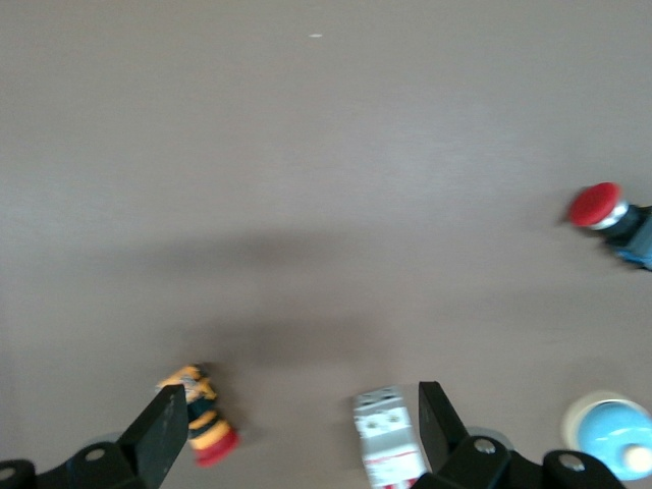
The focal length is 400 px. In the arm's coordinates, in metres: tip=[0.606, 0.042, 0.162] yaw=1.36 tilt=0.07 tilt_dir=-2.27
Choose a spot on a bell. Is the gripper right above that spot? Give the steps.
Bell: at (611, 433)
Spot straight below the gripper: (325, 301)
Error right in the picture ≈ 0.221 m
Error up in the picture ≈ -0.098 m
Picture right, in the arm's axes = (cos(yaw), sin(yaw)) = (cos(1.36), sin(1.36)) = (0.209, 0.978)
Picture up, in the arm's axes = (-sin(yaw), cos(yaw)) = (-0.978, 0.209)
Move = error right × picture right + error up × picture up = 0.221 × (0.209, 0.978) + (-0.098) × (-0.978, 0.209) = (0.142, 0.196) m
New position = tip + move = (0.606, 0.042) + (0.142, 0.196) = (0.748, 0.238) m
Distance to move = √(0.142² + 0.196²) = 0.242 m
Lined up (within 0.02 m)? 0.242 ≥ 0.02, so no
